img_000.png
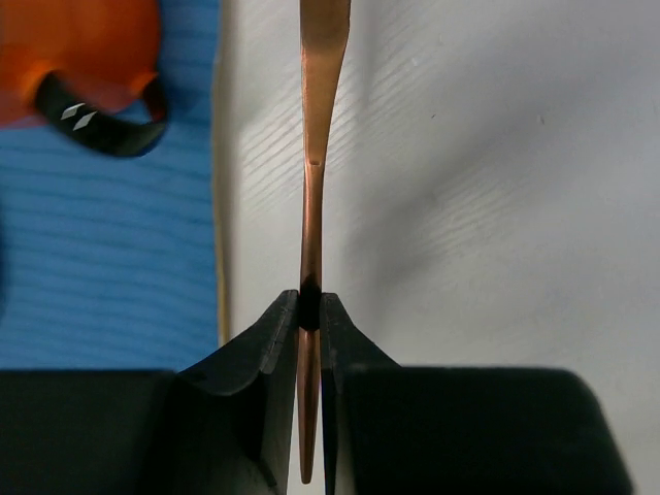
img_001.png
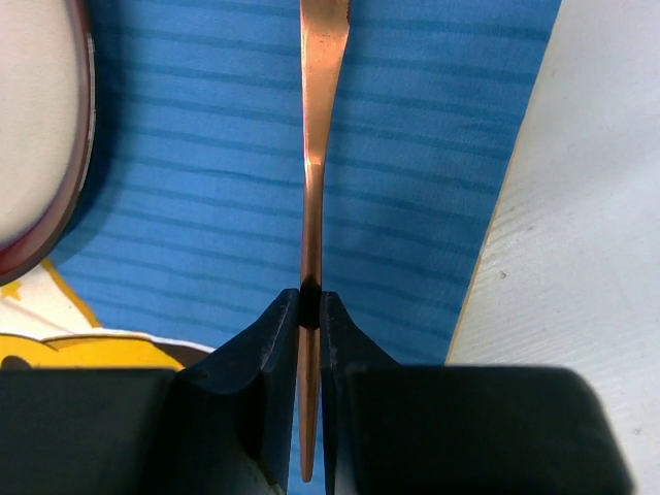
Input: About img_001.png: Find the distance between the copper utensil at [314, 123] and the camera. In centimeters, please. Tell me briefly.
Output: Roughly 12.8 centimetres from the viewpoint.
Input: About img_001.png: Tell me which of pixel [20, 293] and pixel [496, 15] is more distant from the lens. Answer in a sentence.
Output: That's pixel [20, 293].
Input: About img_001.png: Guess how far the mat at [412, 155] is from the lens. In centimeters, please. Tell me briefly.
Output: Roughly 13.9 centimetres from the viewpoint.
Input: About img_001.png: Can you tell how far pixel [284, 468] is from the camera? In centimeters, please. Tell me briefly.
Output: About 10.8 centimetres from the camera.
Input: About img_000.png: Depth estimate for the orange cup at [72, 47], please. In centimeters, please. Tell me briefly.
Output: Approximately 12.6 centimetres.
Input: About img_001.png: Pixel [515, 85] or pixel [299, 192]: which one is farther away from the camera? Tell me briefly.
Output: Pixel [299, 192], by depth.
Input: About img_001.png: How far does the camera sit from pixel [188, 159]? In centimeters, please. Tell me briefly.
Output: Roughly 15.5 centimetres.
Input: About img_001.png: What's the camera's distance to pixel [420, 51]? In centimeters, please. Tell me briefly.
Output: Looks like 12.8 centimetres.
